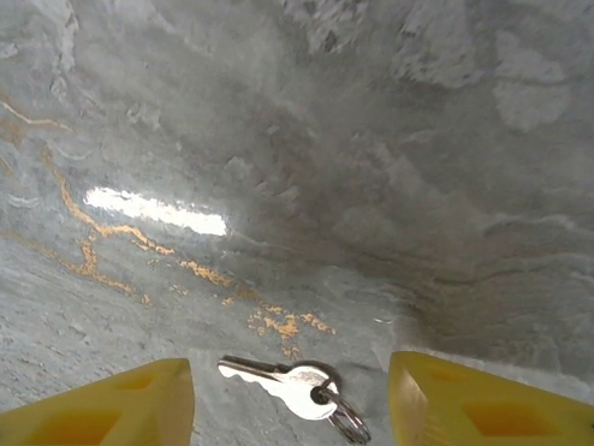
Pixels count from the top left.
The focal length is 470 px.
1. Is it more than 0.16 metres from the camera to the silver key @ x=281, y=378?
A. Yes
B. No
B
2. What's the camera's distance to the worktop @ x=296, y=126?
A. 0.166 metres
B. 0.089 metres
B
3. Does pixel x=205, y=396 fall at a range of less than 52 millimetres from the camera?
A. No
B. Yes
A
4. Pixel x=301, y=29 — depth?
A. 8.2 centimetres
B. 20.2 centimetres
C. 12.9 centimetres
A
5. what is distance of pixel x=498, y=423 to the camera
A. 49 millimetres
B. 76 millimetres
B
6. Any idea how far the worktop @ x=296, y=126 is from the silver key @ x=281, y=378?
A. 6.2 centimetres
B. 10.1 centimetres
A
